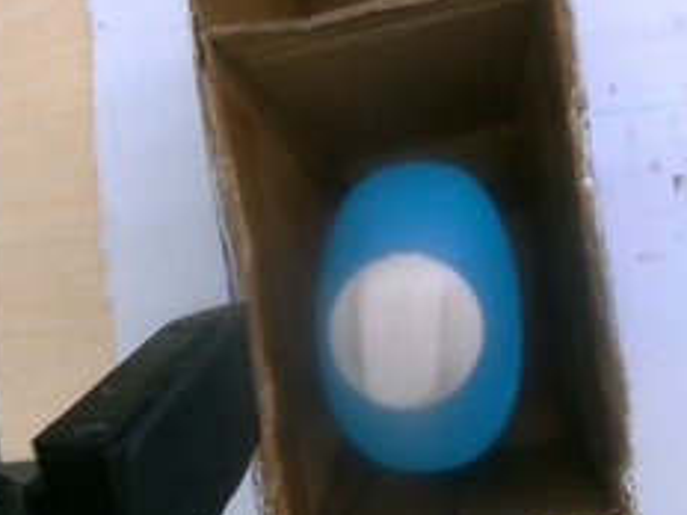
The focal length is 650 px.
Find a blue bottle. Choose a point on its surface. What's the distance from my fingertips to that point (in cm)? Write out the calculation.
Where the fingertips would meet: pixel (496, 339), depth ≈ 11.4 cm
Blue bottle: pixel (419, 332), depth ≈ 12.7 cm
Ahead = object depth - fingertip depth = 12.7 - 11.4 = 1.3 cm
Right of the fingertips ≈ -1.4 cm
Down from the fingertips ≈ 0.0 cm
Straight-line distance = √(ahead² + right² + down²) = √(1.3² + (-1.4)² + 0.0²) = 1.9 cm
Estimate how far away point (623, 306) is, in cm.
32.4
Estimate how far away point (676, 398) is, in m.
0.321
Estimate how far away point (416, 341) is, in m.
0.127
